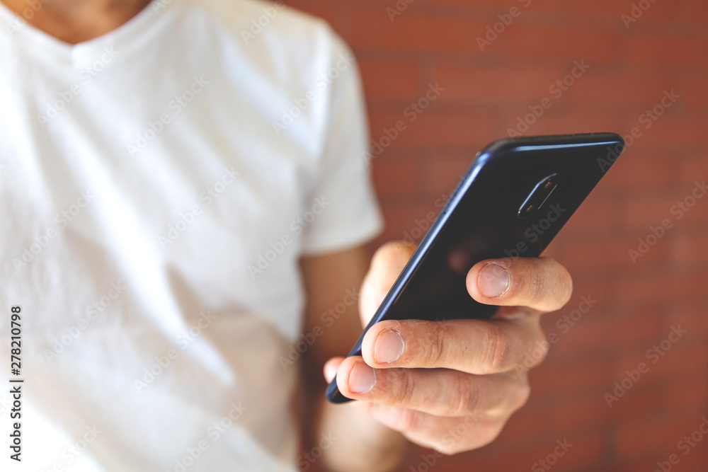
What would the black smartphone at [494, 222] measure tip to tip, in centimeters? Just the number.
Answer:
14.5
How far does the camera sit from the black smartphone at [494, 222], in centimeters? Just the number.
Answer:
27.4
